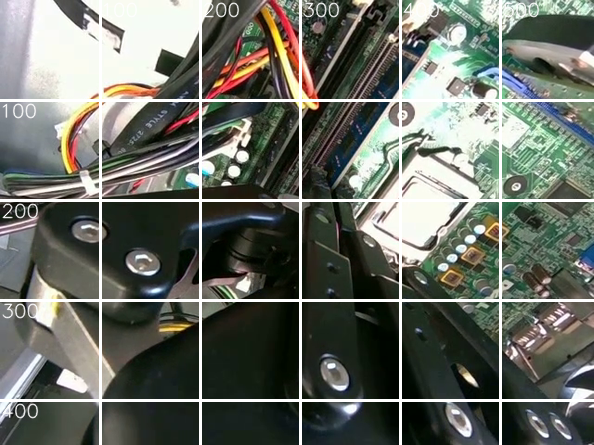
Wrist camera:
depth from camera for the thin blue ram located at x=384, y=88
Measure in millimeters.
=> 154 millimeters
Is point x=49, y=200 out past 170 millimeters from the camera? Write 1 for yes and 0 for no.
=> 0
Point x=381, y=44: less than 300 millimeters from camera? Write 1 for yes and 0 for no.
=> 1
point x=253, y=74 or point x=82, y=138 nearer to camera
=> point x=253, y=74
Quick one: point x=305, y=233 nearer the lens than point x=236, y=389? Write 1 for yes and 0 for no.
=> 0
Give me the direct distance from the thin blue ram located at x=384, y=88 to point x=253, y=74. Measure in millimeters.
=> 55 millimeters
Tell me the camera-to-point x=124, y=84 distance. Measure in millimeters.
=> 150 millimeters
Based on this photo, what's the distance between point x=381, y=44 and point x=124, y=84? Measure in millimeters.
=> 106 millimeters
